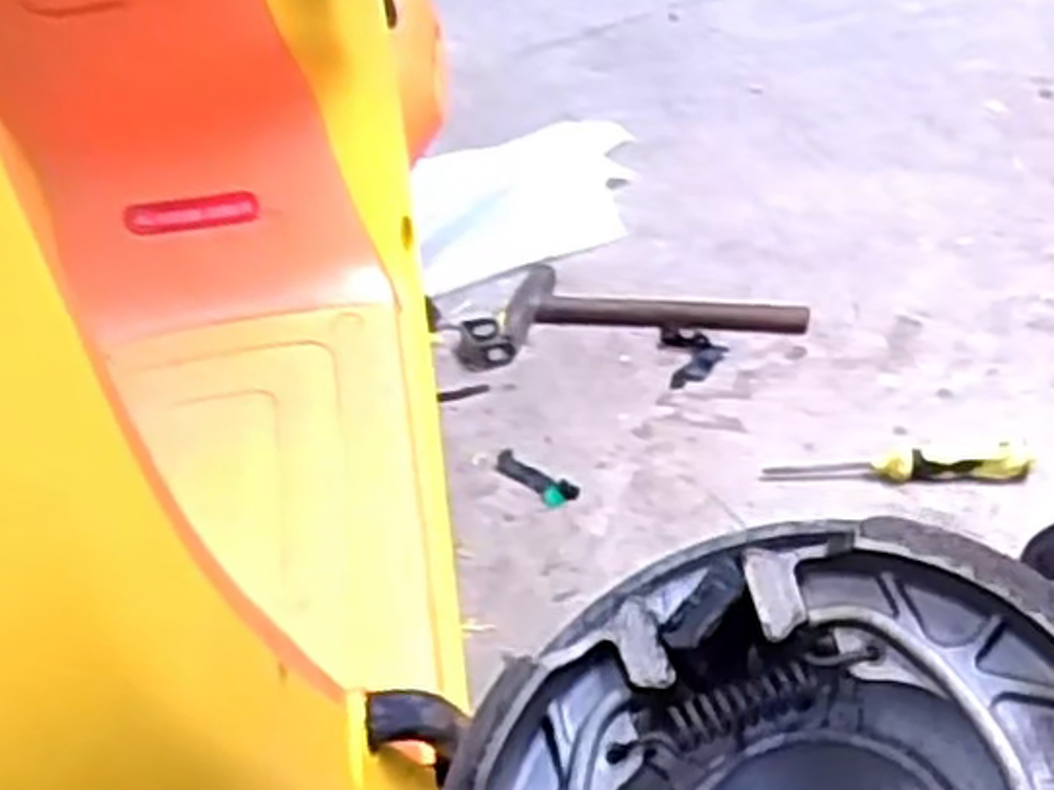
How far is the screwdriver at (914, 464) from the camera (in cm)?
100.3
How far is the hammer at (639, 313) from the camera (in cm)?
122.9
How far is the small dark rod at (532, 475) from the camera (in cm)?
104.4
